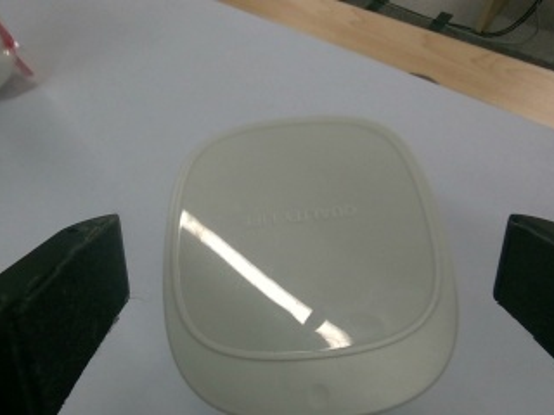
<question>Who's closer to the camera, the spot at [534, 213] or the spot at [464, 353]?</question>
<answer>spot at [464, 353]</answer>
<question>Range to the spot at [170, 367]? In mm, please. Digits only.</question>
<answer>194</answer>
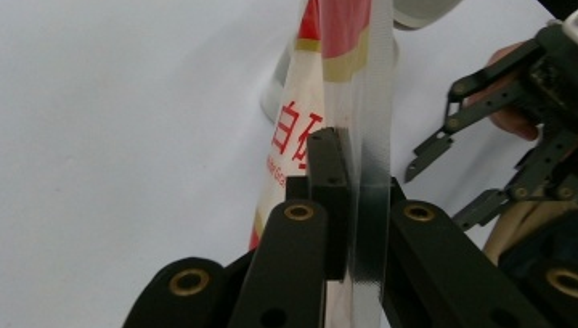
<question>Who's closer to the camera, the spot at [533, 0] or the spot at [498, 92]?</question>
<answer>spot at [498, 92]</answer>
<question>Range to the spot at [455, 299]? In mm, please. Digits only.</question>
<answer>53</answer>
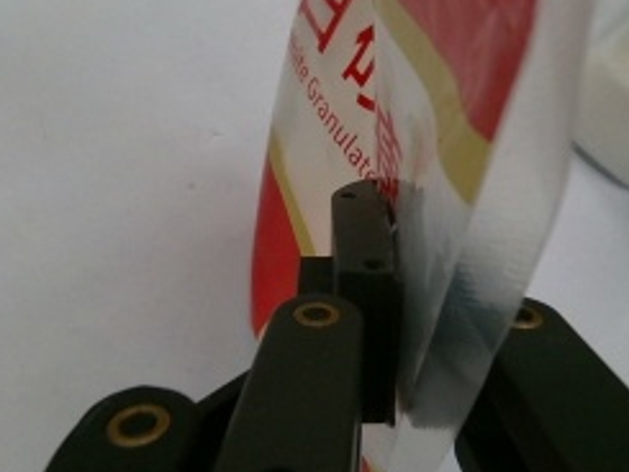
<question>Range to the spot at [91, 137]? In mm, please. Digits only.</question>
<answer>204</answer>
